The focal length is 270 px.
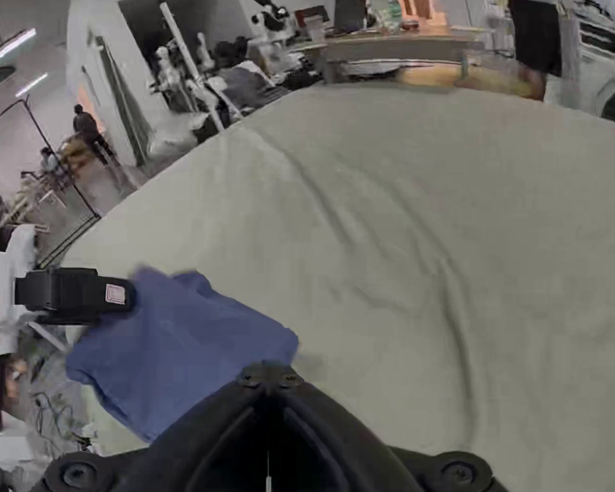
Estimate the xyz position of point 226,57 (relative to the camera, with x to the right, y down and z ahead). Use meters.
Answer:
(-1.199, -3.066, 3.600)

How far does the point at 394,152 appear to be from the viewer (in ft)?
1.608

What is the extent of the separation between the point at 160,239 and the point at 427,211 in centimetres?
44.9

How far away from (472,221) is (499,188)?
10.4 centimetres

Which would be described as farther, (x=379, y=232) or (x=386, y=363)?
(x=379, y=232)

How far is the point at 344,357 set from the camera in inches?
9.31

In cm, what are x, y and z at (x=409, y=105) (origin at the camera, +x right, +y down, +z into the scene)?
(30.5, -39.7, 69.7)

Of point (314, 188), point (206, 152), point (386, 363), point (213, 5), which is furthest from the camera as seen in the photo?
point (213, 5)

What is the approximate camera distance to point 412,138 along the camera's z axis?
52.6 centimetres

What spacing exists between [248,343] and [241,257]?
140 millimetres

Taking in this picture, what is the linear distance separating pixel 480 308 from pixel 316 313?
169 mm

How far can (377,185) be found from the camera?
1.385 feet

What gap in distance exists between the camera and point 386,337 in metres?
0.241

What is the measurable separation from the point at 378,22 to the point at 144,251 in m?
1.047

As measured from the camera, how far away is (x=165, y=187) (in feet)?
2.101

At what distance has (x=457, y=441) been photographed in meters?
0.158

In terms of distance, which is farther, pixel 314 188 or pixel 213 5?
pixel 213 5

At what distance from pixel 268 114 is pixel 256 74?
1162 millimetres

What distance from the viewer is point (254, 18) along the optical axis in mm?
2518

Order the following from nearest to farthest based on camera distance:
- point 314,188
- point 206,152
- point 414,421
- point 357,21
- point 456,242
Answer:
point 414,421
point 456,242
point 314,188
point 206,152
point 357,21

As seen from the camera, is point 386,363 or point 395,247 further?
point 395,247

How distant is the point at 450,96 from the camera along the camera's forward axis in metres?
0.714

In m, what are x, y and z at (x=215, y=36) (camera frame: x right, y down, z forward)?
(-1.510, -3.806, 3.791)
